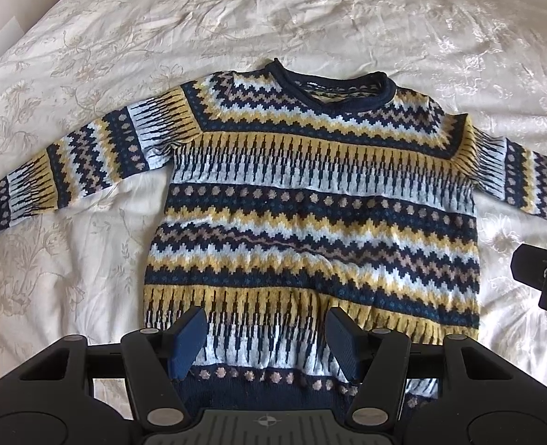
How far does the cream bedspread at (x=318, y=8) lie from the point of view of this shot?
Looks like 621 mm.

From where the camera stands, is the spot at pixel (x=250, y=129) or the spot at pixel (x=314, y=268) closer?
Going with the spot at pixel (x=314, y=268).

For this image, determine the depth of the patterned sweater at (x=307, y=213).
The depth is 404 mm.

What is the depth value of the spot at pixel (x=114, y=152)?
439 mm.

